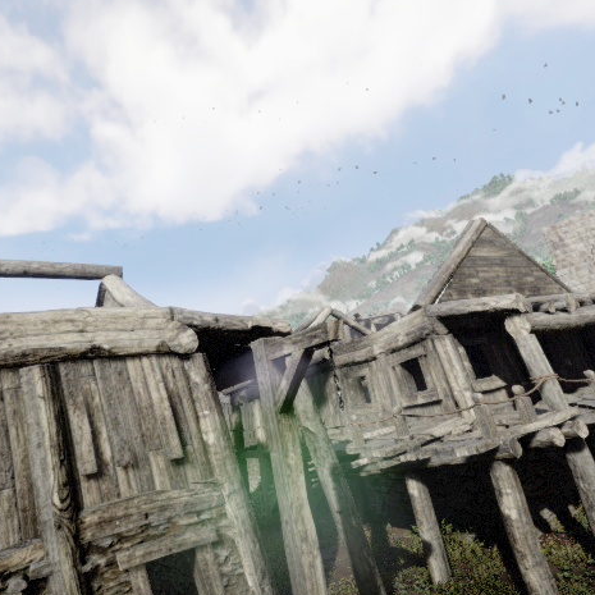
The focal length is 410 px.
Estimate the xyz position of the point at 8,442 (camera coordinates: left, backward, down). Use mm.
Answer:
(3761, -4988, 1892)

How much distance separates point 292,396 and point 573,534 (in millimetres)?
9137

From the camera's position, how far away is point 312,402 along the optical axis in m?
7.86

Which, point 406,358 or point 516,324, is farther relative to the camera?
point 406,358

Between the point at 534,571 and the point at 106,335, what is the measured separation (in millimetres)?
7651

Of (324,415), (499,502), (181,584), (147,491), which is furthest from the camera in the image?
(324,415)

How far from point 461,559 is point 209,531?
652 centimetres

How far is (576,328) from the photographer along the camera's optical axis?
10507mm

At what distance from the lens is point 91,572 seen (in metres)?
4.95

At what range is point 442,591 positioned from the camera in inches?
310

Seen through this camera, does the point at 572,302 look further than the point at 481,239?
No

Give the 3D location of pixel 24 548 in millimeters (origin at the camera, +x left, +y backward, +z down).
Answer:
(3335, -4658, 3079)

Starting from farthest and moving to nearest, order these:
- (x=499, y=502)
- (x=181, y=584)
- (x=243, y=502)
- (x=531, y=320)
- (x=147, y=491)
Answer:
(x=531, y=320) > (x=181, y=584) > (x=499, y=502) > (x=243, y=502) > (x=147, y=491)

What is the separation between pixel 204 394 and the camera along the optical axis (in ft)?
21.7

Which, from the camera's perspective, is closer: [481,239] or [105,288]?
[105,288]

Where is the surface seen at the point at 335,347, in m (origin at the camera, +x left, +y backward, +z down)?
(-1.34, -14.83, 1.86)

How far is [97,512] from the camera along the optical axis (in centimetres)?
521

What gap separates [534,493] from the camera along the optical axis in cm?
1042

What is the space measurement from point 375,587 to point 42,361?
6.64 m

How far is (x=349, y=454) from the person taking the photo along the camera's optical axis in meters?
10.4

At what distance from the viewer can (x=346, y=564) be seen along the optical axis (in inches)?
391

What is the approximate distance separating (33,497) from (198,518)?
7.45 feet

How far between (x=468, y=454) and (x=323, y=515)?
9.24 metres
